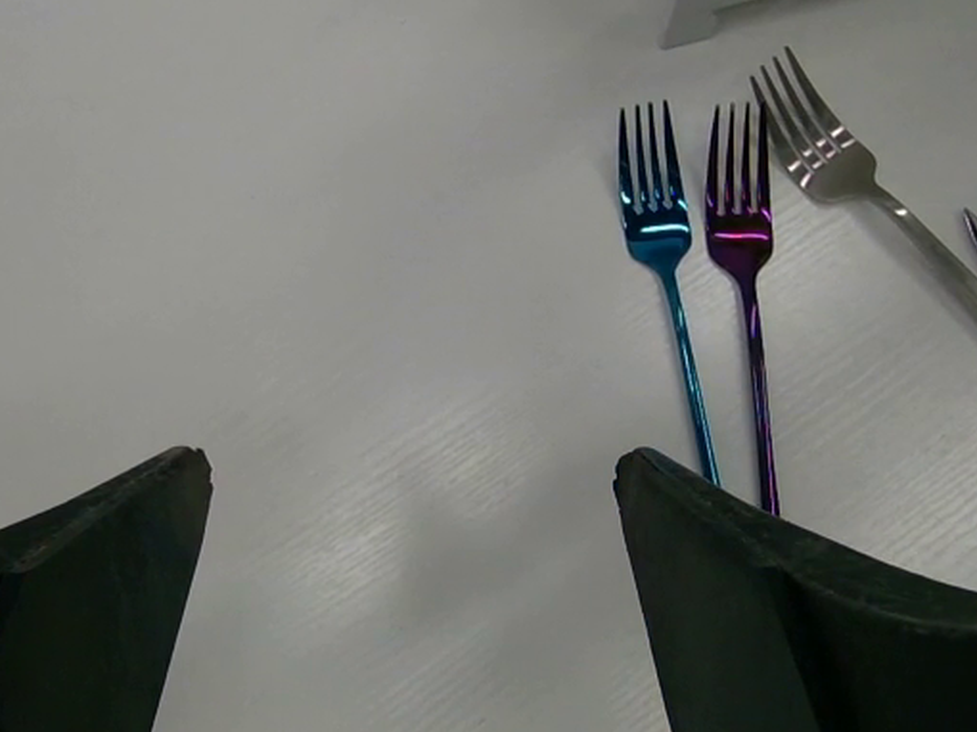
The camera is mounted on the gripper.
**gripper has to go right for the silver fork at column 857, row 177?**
yes

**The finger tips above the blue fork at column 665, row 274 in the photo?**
no

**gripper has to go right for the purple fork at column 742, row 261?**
yes

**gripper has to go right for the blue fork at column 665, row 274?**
yes

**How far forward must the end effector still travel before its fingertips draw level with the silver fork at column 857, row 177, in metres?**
roughly 0.148 metres

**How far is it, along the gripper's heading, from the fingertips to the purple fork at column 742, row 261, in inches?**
roughly 4.9 inches

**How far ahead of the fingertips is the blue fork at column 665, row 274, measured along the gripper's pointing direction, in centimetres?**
roughly 12.3 centimetres

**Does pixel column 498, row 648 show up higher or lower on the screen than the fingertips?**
lower

